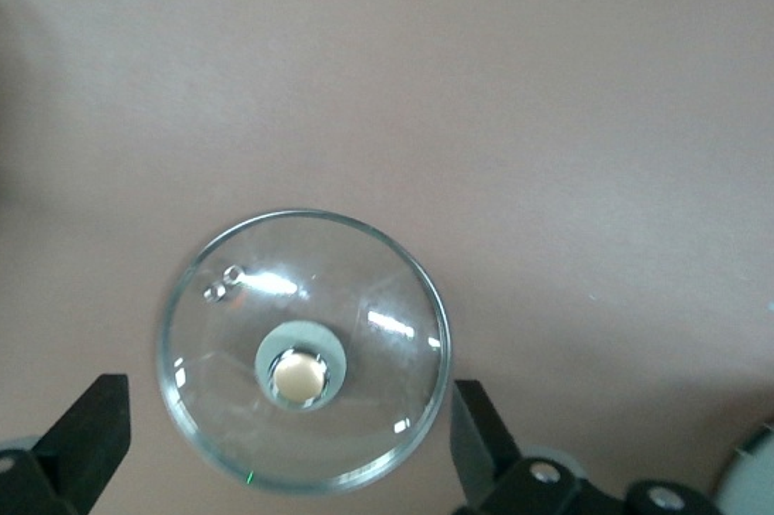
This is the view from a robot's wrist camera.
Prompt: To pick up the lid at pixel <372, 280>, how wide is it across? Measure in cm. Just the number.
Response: 24.2

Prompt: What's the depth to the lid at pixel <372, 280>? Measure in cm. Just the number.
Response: 45.3

